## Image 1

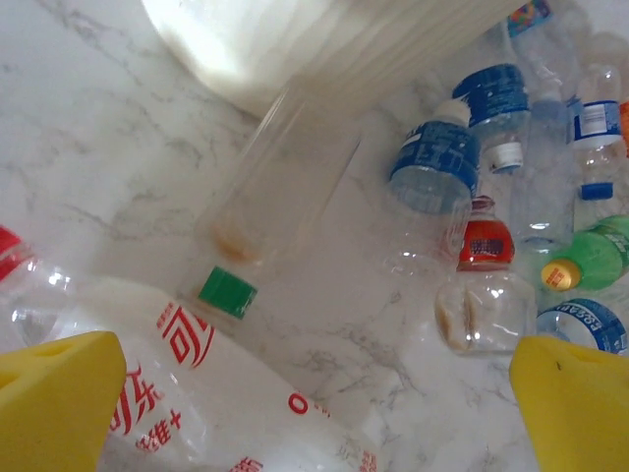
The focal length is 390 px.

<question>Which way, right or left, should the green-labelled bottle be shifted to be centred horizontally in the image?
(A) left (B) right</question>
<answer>A</answer>
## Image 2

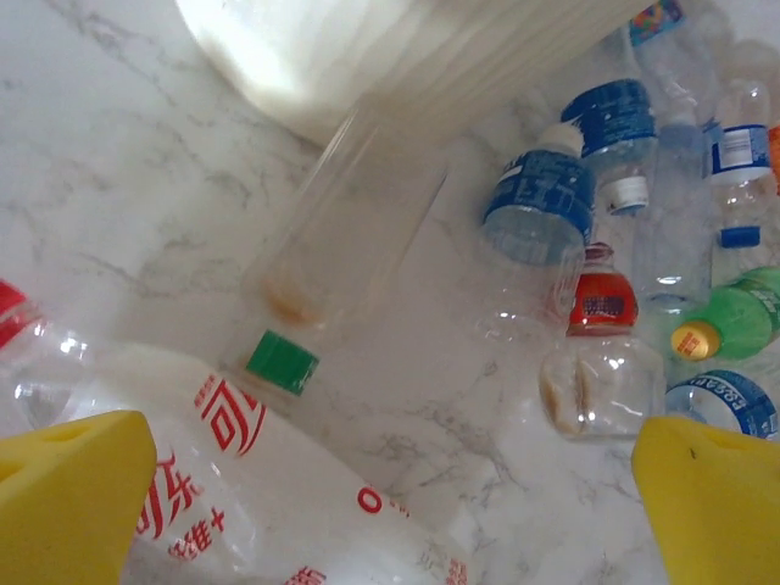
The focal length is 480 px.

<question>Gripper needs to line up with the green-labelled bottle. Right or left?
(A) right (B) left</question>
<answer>A</answer>
